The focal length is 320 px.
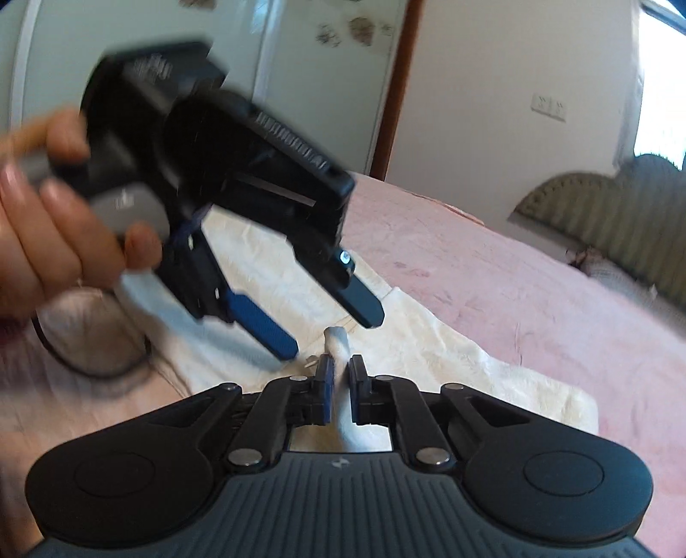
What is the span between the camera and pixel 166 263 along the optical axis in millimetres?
159

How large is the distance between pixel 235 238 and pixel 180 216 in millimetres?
235

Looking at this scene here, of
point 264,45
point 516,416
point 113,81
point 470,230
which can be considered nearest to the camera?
point 516,416

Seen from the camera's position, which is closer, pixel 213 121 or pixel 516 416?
pixel 516 416

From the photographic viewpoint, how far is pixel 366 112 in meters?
1.403

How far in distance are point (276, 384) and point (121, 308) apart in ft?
0.698

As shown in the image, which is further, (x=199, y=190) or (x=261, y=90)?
(x=261, y=90)

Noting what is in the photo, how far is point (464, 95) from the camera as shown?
49.87 inches

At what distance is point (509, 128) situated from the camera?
119.1 centimetres

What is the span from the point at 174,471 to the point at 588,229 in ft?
4.882

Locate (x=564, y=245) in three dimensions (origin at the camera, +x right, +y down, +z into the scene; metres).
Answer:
(0.956, -0.196, 1.163)

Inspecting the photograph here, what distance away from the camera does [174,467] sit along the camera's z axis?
4.8 cm

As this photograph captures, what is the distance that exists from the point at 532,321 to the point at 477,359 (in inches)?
7.55

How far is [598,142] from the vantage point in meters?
0.947

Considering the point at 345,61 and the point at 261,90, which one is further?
the point at 345,61

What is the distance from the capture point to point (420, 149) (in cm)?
149.7

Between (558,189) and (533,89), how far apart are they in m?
0.487

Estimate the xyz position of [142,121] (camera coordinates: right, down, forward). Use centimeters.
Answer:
(-8.9, -7.3, 10.3)

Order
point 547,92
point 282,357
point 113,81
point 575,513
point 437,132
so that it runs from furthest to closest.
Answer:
point 437,132 → point 547,92 → point 282,357 → point 113,81 → point 575,513

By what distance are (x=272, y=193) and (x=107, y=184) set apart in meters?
0.076

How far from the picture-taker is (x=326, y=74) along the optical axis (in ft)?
3.583

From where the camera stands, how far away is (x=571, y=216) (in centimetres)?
109.1

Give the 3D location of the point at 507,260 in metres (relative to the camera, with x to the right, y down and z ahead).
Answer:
(0.294, -0.055, 0.530)
